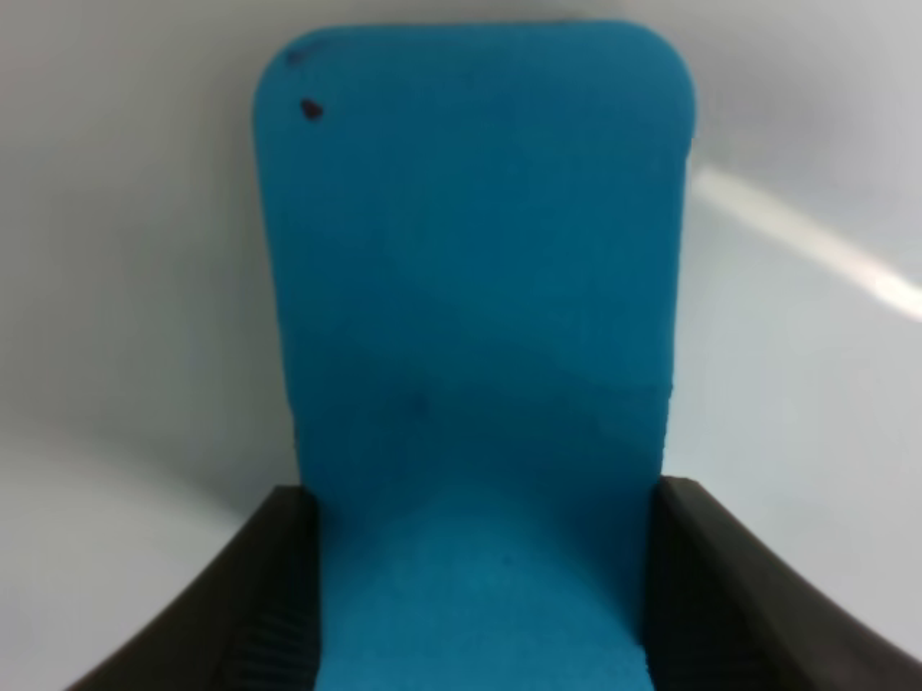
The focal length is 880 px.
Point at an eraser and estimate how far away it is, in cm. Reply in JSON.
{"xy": [476, 288], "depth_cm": 10.8}
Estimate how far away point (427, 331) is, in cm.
11.0
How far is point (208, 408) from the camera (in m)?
0.125
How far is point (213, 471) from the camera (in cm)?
13.0
